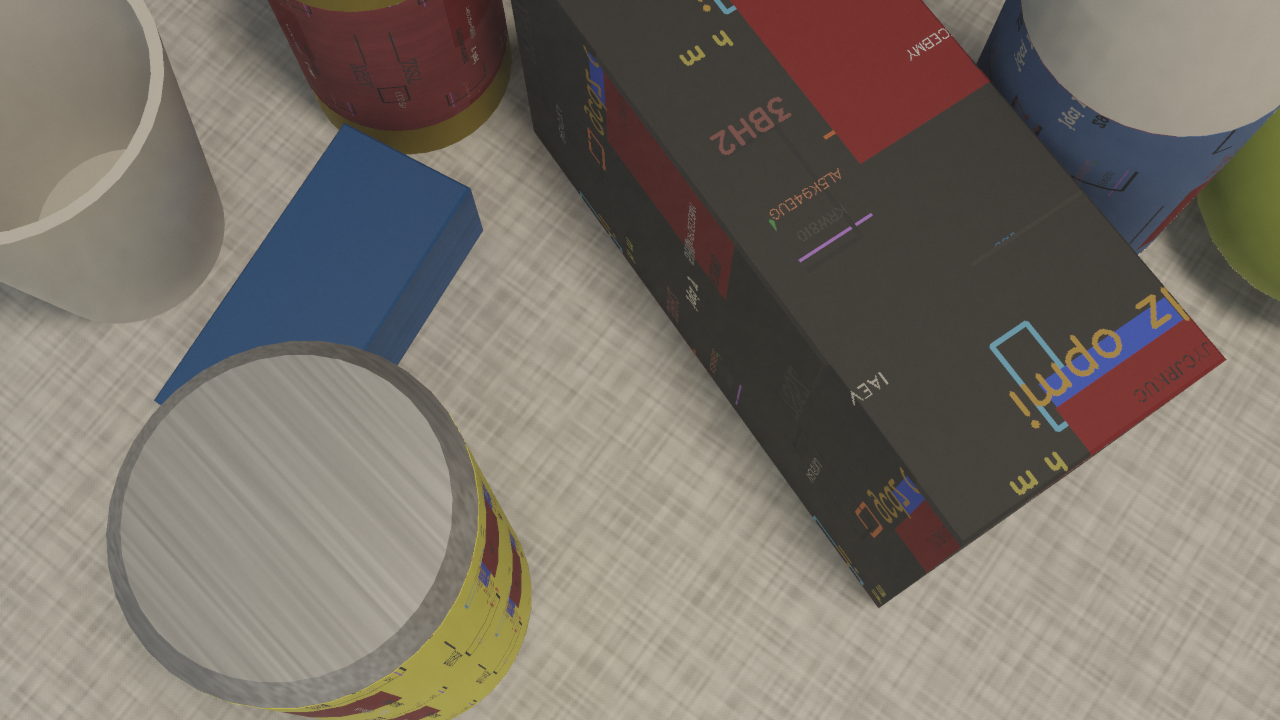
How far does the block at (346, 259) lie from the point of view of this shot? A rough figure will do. 35 centimetres
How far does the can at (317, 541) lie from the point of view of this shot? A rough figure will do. 23 centimetres
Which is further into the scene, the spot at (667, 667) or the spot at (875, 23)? The spot at (667, 667)
